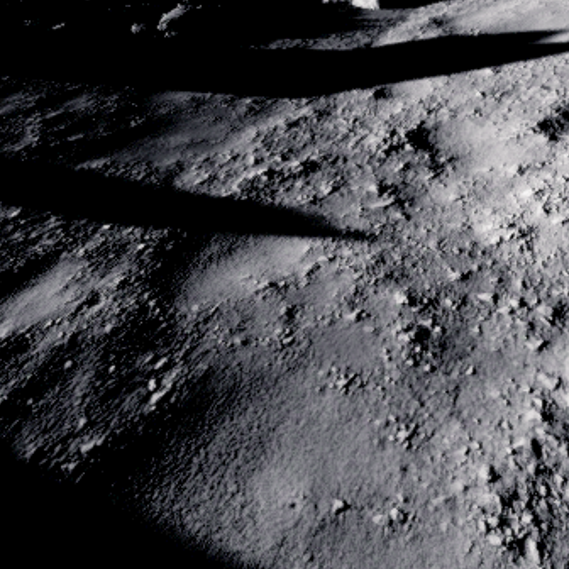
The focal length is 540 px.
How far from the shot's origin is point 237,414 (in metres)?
2.42

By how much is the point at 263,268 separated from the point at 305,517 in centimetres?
159

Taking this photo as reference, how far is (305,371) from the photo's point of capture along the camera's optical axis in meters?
2.57

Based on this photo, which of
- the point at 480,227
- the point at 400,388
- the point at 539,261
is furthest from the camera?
the point at 480,227

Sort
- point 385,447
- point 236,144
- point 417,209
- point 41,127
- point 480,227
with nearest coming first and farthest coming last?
point 385,447 < point 480,227 < point 417,209 < point 236,144 < point 41,127

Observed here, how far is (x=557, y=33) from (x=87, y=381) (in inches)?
227

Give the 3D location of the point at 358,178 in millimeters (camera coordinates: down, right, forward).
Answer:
(-829, 567, 4149)

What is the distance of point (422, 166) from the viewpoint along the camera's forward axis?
162 inches

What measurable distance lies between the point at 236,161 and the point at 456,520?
3592mm

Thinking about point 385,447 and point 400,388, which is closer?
point 385,447

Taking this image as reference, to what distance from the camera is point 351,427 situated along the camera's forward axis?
2.29 m

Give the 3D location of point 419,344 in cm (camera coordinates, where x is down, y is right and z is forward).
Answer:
(28, 64, 261)

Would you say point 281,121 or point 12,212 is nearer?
point 12,212

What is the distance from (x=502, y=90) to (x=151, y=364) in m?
4.00

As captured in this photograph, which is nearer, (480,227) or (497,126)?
(480,227)

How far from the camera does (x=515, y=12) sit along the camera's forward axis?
259 inches

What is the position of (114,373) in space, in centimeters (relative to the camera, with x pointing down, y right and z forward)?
(43, -85, 272)

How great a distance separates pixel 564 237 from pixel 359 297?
1.19 meters

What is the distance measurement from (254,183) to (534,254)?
2208 millimetres

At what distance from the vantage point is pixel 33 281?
3.54m

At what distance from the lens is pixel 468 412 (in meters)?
2.28

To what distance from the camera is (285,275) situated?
10.5 feet

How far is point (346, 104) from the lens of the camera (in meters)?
5.63
